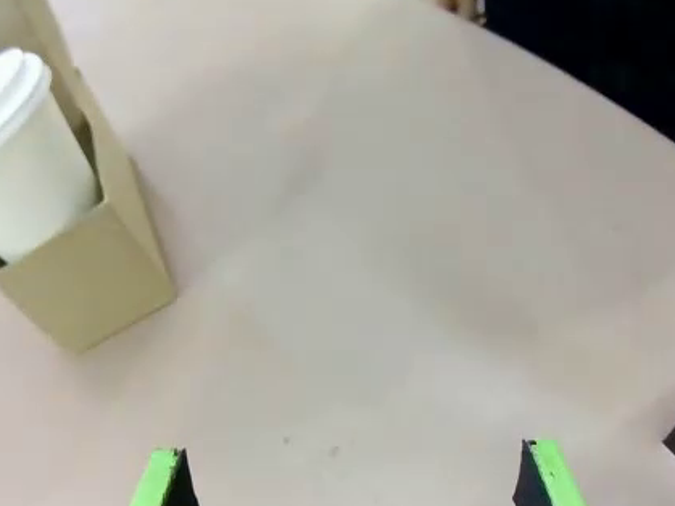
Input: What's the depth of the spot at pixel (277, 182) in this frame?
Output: That's 407 millimeters.
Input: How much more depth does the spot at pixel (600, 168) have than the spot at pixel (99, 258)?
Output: The gap is 53 millimeters.
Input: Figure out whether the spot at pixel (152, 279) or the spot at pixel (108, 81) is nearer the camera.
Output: It looks like the spot at pixel (152, 279) is nearer.
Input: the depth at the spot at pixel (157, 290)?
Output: Around 346 millimeters.
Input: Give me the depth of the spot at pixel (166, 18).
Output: 620 millimeters, roughly.
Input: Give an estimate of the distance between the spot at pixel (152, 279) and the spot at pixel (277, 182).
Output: 116 millimeters or so.
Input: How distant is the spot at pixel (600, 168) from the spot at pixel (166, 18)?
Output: ~496 millimeters
